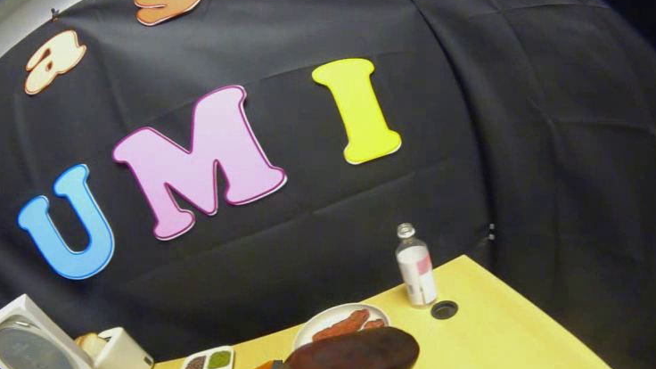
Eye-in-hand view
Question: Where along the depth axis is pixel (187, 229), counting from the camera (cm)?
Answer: 62.7

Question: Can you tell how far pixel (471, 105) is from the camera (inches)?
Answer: 31.1

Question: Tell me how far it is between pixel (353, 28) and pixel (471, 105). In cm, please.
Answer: 43.0

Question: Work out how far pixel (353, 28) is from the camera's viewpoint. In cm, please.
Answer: 71.0

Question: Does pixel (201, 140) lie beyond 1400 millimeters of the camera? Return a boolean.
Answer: False

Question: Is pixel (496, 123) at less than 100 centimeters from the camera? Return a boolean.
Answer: True

